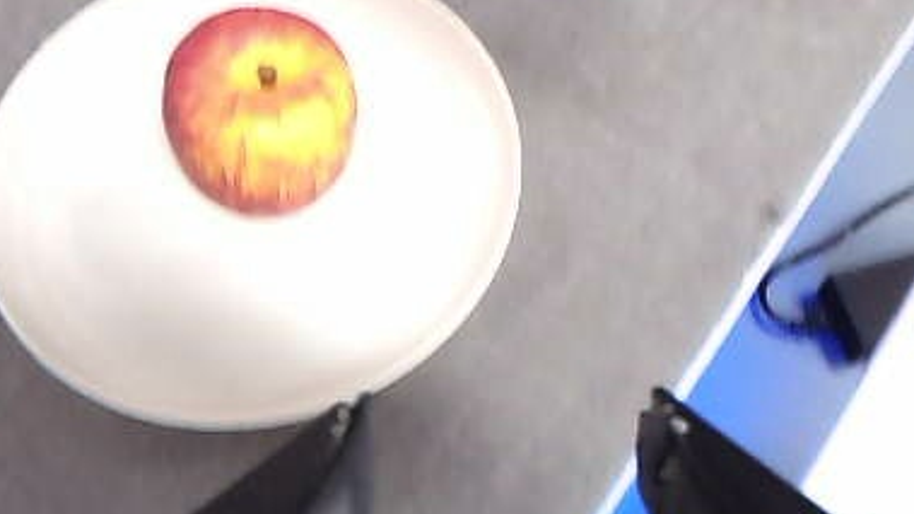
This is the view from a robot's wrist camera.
Operator: In image terms, is the plate located at <186, 312> left of the end effector? (Y/N)
Robot: Y.
Operator: how far forward must the claw go to be level with the plate located at <186, 312>
Robot: 10.2 in from the fingertips.
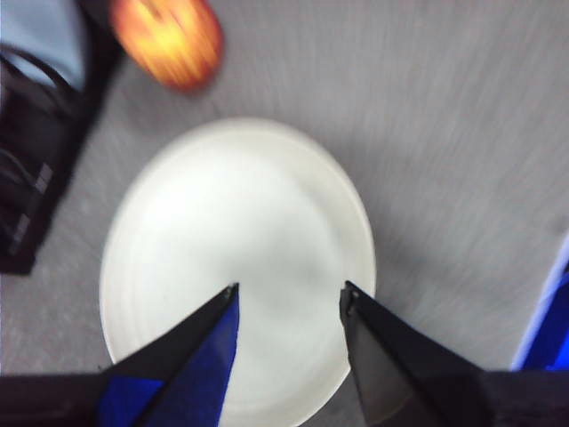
Operator: In image terms, is the apple left of the end effector? (Y/N)
Robot: Y.
Operator: how far forward must the claw go to be level with the apple
Robot: 7.8 in from the fingertips.
